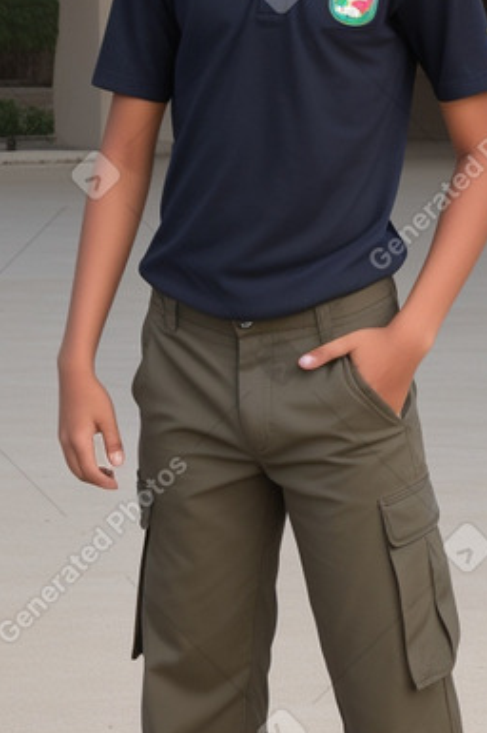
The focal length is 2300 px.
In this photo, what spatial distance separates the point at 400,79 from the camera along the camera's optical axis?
9.75ft

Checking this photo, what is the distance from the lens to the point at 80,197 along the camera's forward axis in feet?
52.1

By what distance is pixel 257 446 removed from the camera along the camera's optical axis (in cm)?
295

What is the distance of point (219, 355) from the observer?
2.96 meters

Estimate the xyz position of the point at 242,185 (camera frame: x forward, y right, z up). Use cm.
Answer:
(292, 0, 23)

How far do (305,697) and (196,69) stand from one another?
203 centimetres

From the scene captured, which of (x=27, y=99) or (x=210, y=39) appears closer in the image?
(x=210, y=39)

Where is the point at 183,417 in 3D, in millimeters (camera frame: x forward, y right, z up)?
(2990, -78, -66)

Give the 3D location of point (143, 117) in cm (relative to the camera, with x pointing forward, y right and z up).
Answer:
(309, -13, 34)

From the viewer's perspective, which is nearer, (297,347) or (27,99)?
(297,347)

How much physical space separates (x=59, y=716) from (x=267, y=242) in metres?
1.90

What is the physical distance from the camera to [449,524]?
20.3 ft

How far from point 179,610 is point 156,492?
0.52 feet

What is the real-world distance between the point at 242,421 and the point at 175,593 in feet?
0.87

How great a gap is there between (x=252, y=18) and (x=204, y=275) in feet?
1.10

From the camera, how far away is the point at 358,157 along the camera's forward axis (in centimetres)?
292

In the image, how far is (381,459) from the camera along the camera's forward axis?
2.96m

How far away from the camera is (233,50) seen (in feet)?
9.52

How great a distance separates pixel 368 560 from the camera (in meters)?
2.97

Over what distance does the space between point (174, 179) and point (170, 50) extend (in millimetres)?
173

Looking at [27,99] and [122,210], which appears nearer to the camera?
[122,210]
